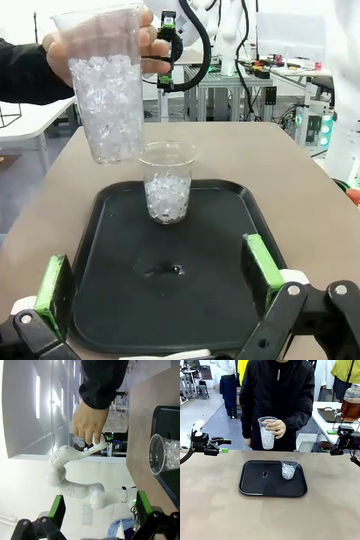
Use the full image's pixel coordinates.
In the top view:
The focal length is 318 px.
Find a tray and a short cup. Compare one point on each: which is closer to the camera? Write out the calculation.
Tray: pixel (217, 291), depth ≈ 34.6 cm
Short cup: pixel (166, 184), depth ≈ 43.3 cm
Depths: 34.6 < 43.3
Answer: tray
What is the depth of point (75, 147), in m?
0.78
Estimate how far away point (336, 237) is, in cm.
41.1
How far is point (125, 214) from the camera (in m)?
0.50
